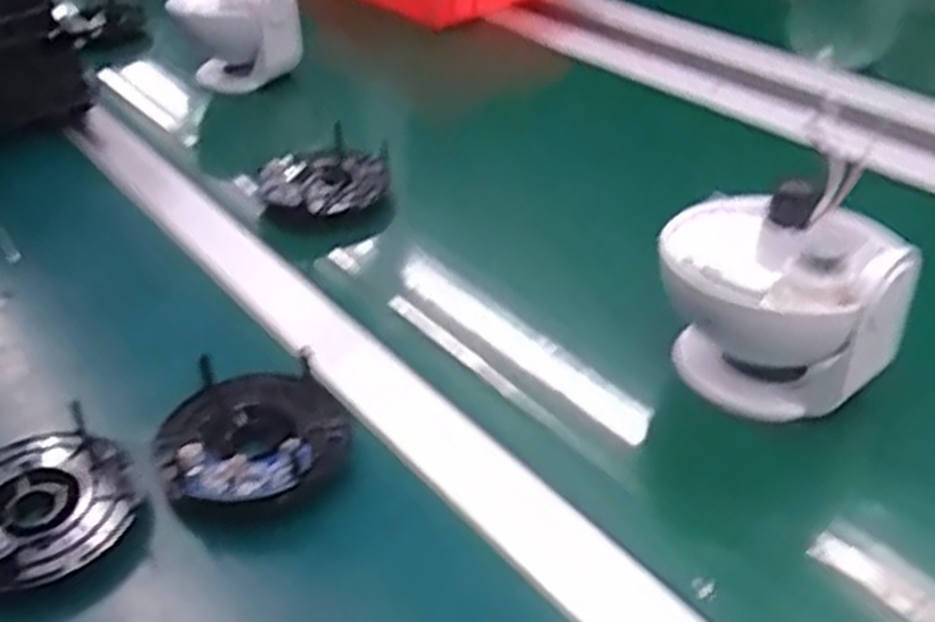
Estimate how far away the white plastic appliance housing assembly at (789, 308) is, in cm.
52.4
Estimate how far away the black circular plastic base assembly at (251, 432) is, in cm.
51.3
